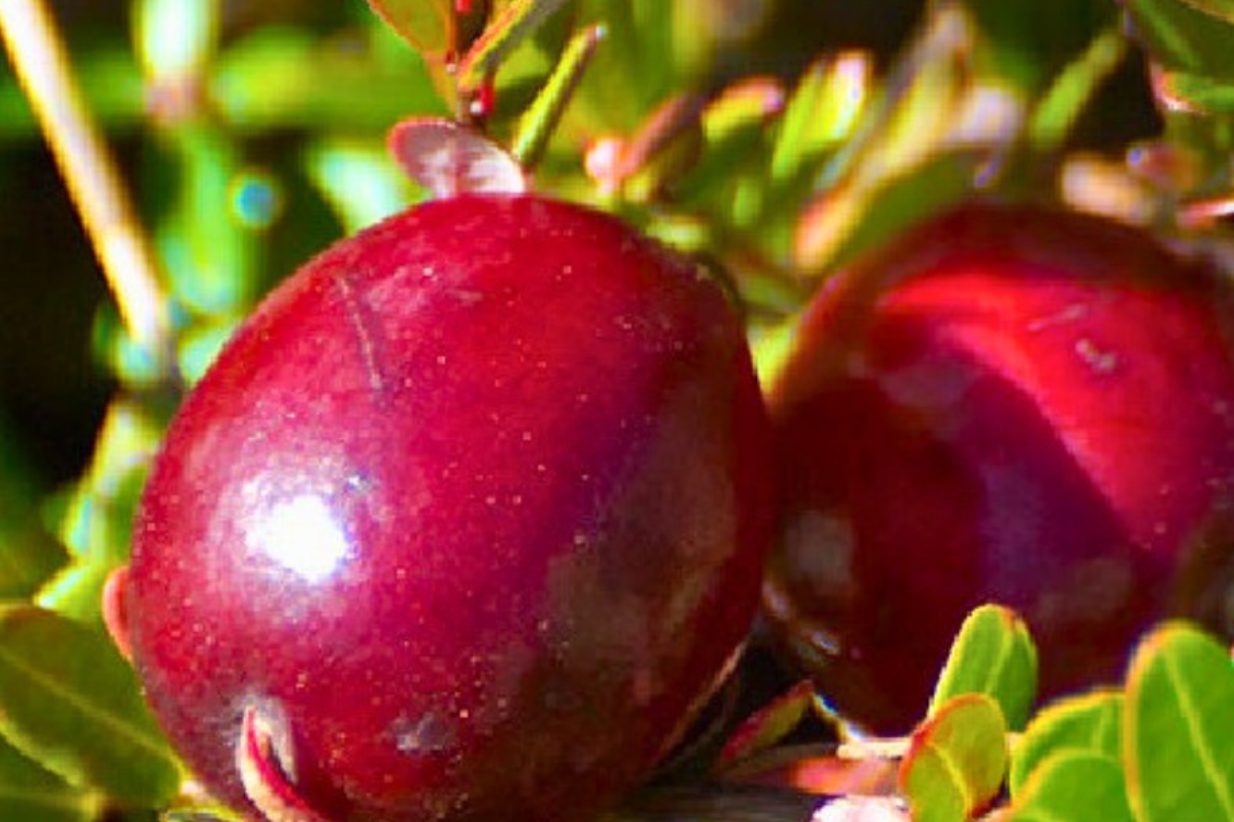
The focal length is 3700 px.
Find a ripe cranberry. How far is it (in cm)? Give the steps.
Position in the image: (457, 528)
Edges: (236, 809), (672, 255)
Size in the image = sqrt((672 - 236)^2 + (809 - 255)^2) = 705 px
Physical size ≈ 1.7 cm
Distance from the camera = focal length * physical size / size in the image = 3700 * 1.7 / 705 = 8.9 cm
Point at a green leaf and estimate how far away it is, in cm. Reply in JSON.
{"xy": [1203, 760], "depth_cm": 8.7}
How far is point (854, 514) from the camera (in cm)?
10.0
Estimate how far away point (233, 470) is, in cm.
9.0
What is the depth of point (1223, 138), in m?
0.109
